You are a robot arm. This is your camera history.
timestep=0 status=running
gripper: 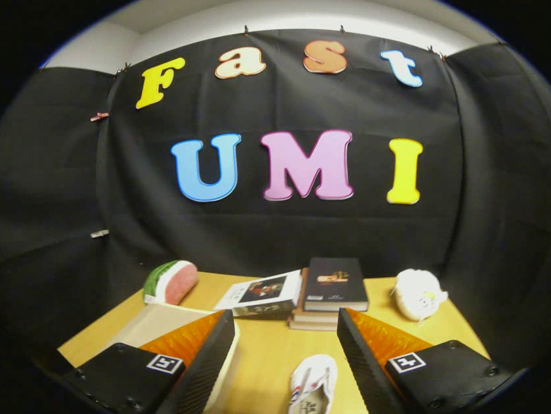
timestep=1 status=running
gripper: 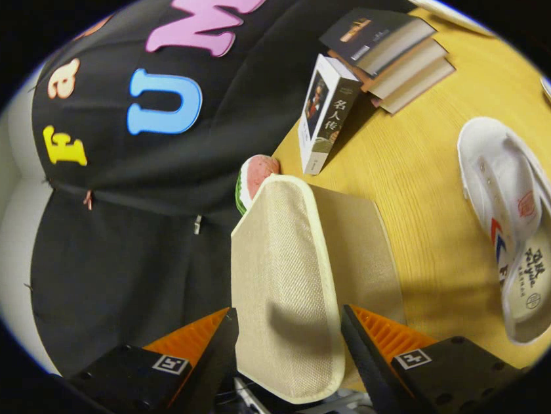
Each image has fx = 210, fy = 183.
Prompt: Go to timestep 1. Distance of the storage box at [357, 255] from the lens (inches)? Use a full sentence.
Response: Measured from the camera, the storage box at [357, 255] is 8.8 in away.

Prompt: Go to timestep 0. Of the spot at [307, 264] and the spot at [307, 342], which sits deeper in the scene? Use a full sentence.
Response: Given the spot at [307, 264] and the spot at [307, 342], the farther one from the lens is the spot at [307, 264].

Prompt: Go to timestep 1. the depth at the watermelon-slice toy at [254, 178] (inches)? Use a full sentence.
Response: The photo places the watermelon-slice toy at [254, 178] at a depth of 24.9 in.

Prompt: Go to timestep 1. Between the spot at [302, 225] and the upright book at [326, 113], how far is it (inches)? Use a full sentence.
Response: The direct distance between the upright book at [326, 113] and the spot at [302, 225] works out to 9.5 in.

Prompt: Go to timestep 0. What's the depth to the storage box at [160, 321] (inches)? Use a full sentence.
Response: The distance between the lens and the storage box at [160, 321] is 13.4 in.

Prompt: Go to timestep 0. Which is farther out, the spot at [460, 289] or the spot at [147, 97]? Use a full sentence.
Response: Of the spot at [460, 289] and the spot at [147, 97], the more remote from the camera is the spot at [147, 97].

